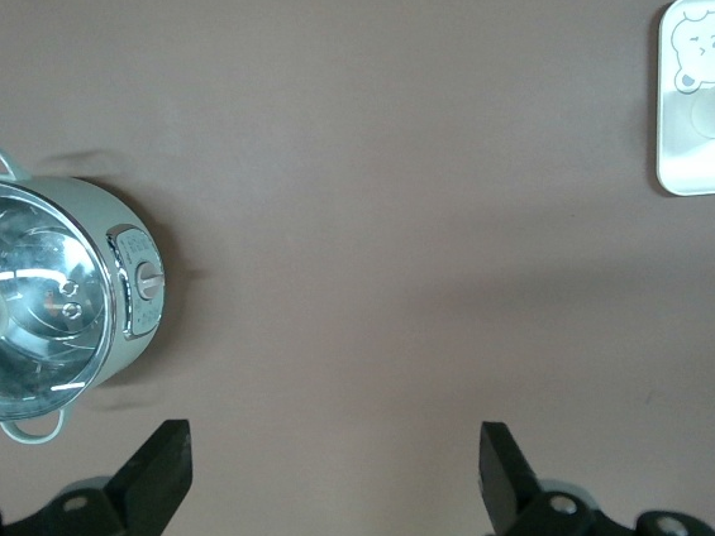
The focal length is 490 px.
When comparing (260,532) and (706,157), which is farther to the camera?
(260,532)

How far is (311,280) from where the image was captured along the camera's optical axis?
605 mm

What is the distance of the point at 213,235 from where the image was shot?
1.968 ft

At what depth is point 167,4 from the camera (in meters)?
0.56

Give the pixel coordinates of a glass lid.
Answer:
[44, 296]

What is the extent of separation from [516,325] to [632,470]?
255 mm

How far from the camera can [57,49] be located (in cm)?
56.9

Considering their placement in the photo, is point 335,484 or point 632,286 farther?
point 335,484

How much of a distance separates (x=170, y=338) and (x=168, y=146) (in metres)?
0.24

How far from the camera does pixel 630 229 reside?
22.98 inches

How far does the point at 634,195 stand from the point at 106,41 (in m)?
0.65

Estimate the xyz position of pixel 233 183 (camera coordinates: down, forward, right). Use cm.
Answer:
(-10.1, 58.9, -14.8)

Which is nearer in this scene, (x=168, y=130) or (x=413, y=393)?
(x=168, y=130)

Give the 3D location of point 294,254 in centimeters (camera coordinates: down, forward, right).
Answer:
(-1.6, 60.1, -7.7)

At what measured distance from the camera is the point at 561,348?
0.61 metres

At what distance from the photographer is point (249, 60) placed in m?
0.56

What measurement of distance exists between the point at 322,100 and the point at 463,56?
17.1 centimetres

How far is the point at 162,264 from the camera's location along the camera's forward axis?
0.61 metres
